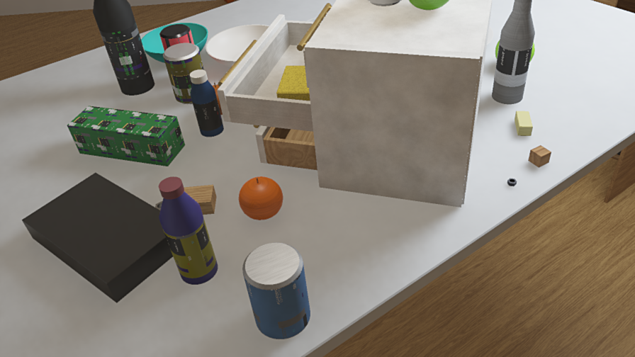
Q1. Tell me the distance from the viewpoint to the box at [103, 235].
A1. 81 cm

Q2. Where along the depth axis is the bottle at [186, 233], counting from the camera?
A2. 72 cm

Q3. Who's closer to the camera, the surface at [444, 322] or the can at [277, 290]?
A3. the can at [277, 290]

